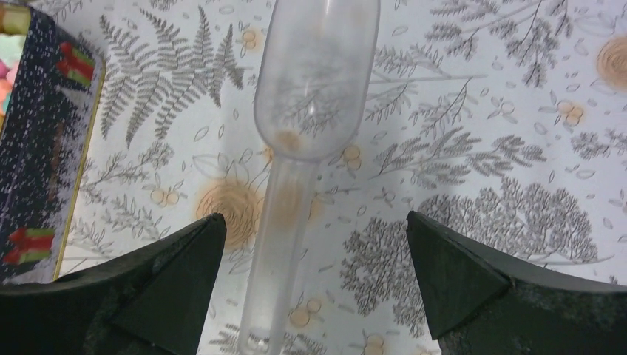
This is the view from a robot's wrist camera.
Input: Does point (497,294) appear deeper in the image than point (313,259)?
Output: no
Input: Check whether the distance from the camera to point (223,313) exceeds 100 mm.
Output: yes
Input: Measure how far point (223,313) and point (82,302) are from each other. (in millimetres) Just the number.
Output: 146
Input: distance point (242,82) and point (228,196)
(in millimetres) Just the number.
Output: 78
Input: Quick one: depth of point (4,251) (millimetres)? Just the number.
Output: 166
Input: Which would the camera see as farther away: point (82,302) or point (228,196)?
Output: point (228,196)
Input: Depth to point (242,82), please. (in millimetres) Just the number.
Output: 217
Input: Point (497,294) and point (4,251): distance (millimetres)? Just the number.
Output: 226
